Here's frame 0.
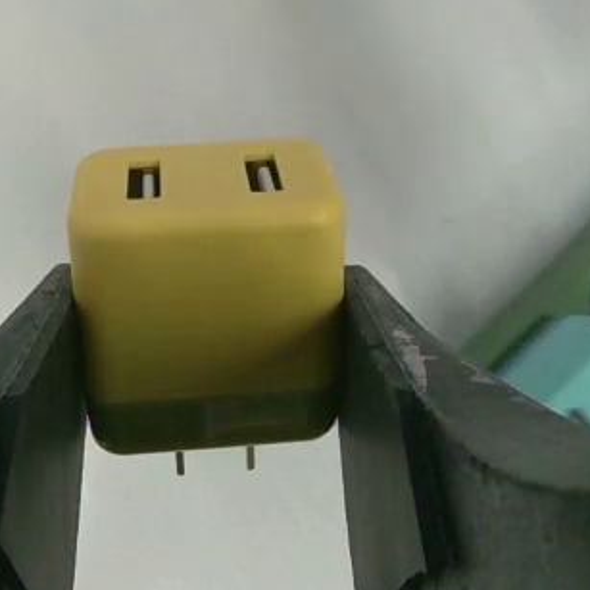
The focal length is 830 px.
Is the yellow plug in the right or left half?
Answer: left
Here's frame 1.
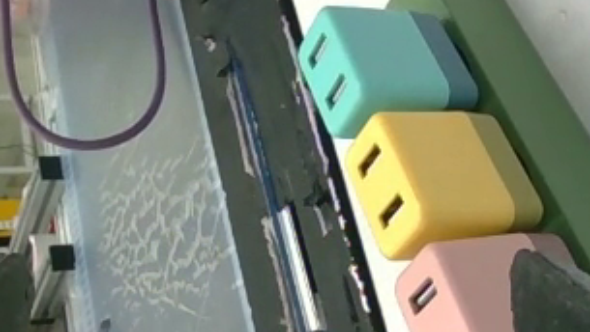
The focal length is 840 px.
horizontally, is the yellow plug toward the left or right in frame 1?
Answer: right
